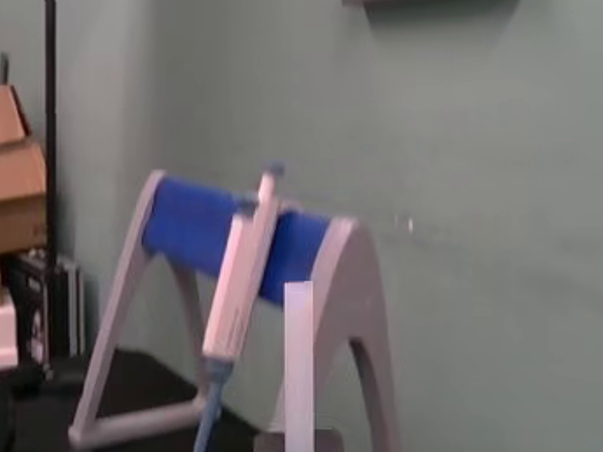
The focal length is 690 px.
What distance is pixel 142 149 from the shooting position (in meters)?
1.51

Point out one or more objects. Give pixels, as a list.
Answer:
- stirring rod (299, 356)

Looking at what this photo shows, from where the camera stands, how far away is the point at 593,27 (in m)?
0.70

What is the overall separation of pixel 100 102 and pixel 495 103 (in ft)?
3.72

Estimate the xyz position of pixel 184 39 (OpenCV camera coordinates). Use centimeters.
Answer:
(-22.9, -36.6, 132.4)

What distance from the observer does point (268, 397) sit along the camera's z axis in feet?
3.87

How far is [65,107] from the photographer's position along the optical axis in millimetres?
1859

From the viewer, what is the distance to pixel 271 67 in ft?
3.65

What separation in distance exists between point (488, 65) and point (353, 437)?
0.56 meters

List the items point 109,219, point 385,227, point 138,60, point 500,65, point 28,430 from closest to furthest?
point 28,430
point 500,65
point 385,227
point 138,60
point 109,219

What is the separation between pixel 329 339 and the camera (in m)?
0.46

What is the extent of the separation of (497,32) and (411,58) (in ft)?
0.42

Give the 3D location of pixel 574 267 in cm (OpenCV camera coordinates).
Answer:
(28.4, 4.3, 73.9)

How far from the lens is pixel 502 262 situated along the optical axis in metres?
0.81

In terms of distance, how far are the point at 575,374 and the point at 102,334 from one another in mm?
494

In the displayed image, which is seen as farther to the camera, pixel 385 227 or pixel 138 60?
pixel 138 60

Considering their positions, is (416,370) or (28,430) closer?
(28,430)

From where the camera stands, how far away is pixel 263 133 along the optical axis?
3.768ft
